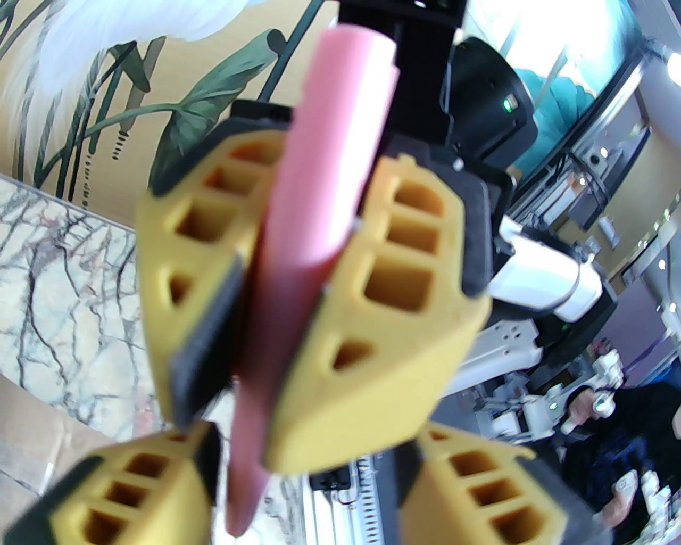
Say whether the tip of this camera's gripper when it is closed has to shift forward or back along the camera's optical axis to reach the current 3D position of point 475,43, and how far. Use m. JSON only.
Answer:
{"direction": "forward", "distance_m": 0.052}

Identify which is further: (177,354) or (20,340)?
(20,340)

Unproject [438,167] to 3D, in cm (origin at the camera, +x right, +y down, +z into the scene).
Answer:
(3.1, -2.2, 7.8)

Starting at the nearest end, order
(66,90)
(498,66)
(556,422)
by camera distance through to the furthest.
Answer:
(498,66), (66,90), (556,422)

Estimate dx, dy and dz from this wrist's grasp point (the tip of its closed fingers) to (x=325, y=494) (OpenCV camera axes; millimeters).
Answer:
(29, 279, 324)

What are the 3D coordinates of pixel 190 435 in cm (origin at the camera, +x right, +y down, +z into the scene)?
(-3.0, 4.3, 7.7)

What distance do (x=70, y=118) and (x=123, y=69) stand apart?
0.412ft

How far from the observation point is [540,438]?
2.528 feet

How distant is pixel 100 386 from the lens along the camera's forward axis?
34.7cm

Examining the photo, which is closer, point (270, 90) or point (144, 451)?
point (144, 451)

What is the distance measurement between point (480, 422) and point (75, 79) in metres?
1.068

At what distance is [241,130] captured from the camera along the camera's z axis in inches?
3.08

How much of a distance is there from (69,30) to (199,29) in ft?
0.678

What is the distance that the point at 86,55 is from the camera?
0.360 metres

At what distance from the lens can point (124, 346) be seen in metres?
0.401

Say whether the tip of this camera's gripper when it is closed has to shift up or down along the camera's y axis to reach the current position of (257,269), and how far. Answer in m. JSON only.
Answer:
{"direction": "up", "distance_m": 0.044}

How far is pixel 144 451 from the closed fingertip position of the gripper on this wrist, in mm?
41

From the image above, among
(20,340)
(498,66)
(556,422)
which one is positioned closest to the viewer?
(498,66)

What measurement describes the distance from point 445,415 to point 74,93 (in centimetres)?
91.6

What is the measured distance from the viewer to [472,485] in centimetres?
5.5

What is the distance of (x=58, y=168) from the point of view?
0.476 metres

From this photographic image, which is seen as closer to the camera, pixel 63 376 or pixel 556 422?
pixel 63 376

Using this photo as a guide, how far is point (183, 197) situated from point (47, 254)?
491mm

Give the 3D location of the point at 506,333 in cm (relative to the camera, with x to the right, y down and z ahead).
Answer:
(22.5, 8.2, 35.1)

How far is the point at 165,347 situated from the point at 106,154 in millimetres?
567

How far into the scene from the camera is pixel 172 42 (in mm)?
381

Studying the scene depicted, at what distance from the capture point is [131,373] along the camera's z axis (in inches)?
15.06
